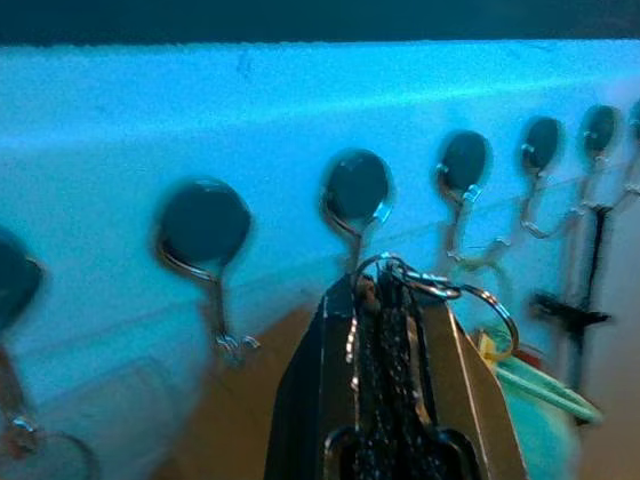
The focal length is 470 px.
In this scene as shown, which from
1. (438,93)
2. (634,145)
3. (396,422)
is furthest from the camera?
(634,145)

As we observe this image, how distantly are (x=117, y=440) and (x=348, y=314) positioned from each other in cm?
6.3

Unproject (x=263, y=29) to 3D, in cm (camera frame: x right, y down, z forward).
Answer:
(-1.3, -4.7, 10.1)

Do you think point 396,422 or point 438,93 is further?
point 438,93

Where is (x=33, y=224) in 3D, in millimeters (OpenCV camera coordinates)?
(-52, -3, 84)

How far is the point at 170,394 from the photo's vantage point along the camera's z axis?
4.34 inches

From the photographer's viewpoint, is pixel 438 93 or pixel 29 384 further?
pixel 438 93

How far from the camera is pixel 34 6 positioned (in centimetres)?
7.9

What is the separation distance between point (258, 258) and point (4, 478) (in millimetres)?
67

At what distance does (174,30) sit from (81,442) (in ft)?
0.293

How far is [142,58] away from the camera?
0.089 m

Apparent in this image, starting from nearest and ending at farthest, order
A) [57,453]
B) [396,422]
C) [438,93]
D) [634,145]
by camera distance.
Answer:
[396,422] → [57,453] → [438,93] → [634,145]

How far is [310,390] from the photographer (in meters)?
0.071

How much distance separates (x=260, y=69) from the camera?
0.336 feet

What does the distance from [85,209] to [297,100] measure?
52 mm

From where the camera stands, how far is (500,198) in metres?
0.160

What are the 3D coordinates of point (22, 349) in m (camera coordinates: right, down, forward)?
(-0.057, 0.021, 0.089)

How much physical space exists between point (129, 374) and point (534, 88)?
153 millimetres

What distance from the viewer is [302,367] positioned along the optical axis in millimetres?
77

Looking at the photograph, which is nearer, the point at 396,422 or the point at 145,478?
the point at 396,422

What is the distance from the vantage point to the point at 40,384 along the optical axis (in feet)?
0.304

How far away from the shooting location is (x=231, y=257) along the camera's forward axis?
0.352 feet
